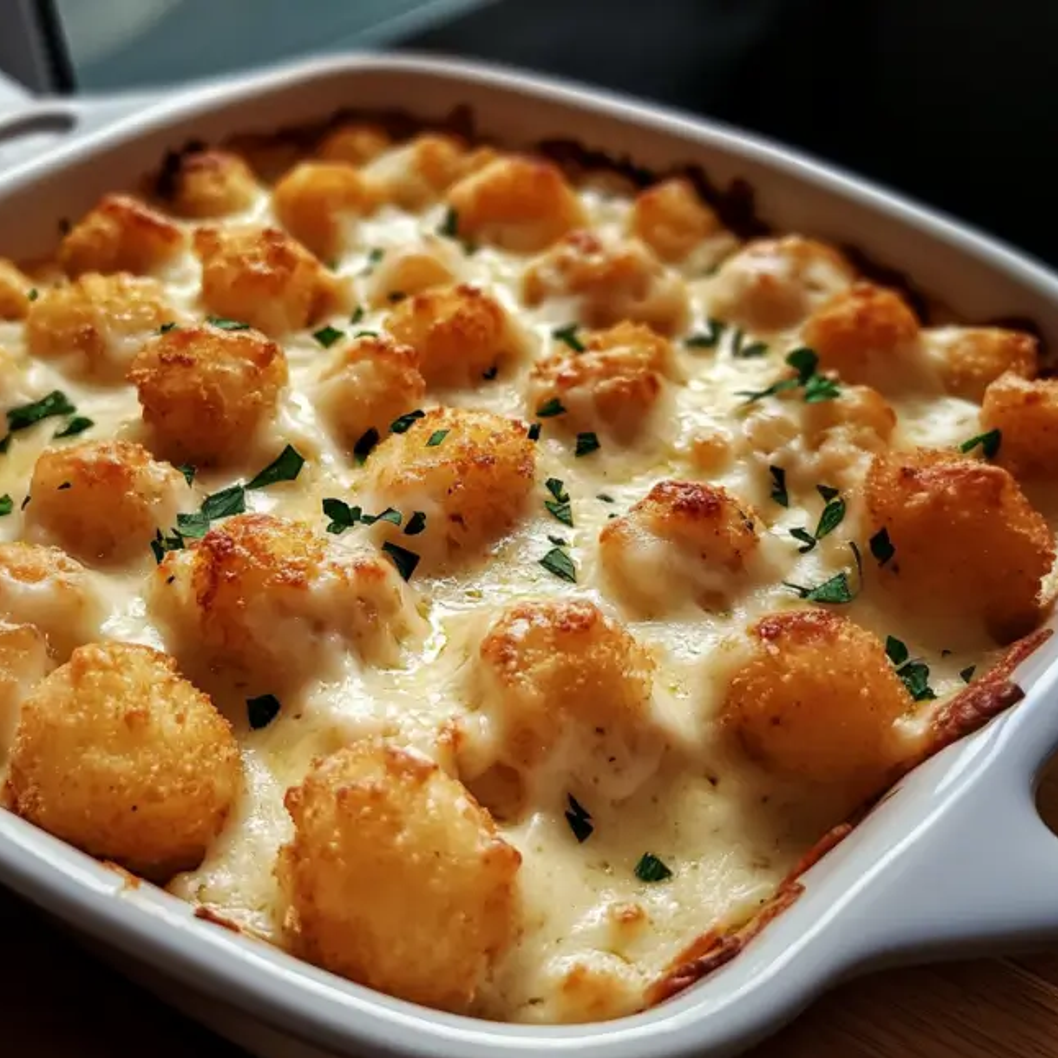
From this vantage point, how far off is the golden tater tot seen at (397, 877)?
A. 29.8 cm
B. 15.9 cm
A
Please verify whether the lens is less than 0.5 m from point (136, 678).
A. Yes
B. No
A
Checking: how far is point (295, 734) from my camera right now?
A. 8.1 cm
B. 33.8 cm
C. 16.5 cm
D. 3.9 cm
B
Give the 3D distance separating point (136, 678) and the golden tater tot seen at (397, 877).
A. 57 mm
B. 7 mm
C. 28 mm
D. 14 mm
A
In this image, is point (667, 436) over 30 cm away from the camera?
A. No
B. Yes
B
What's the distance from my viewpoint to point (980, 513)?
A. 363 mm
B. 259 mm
A
